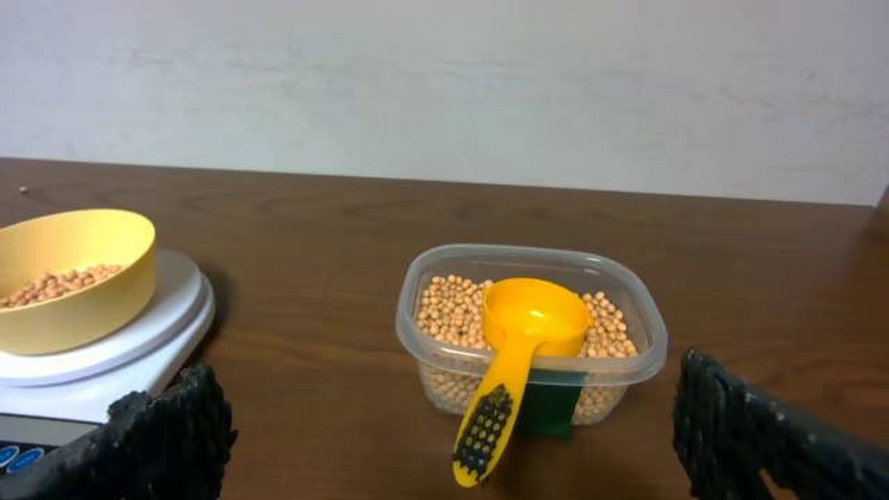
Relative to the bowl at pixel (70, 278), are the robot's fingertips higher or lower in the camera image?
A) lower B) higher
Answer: A
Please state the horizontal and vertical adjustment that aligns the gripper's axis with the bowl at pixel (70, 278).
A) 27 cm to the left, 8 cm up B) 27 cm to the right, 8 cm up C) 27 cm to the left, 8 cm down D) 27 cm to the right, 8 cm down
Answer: C
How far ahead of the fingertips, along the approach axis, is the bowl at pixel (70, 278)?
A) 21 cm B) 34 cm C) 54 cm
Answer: A
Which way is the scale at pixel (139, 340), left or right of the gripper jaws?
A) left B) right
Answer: A
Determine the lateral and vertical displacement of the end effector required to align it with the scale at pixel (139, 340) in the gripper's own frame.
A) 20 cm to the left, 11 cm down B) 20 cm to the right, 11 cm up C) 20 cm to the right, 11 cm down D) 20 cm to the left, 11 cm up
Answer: A
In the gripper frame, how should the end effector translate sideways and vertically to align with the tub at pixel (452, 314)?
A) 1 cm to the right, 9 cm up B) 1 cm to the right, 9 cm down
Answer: B
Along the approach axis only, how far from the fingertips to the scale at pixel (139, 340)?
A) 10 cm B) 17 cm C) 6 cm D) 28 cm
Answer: B
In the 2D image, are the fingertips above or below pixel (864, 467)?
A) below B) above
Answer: B
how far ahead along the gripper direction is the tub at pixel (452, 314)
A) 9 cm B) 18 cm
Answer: B
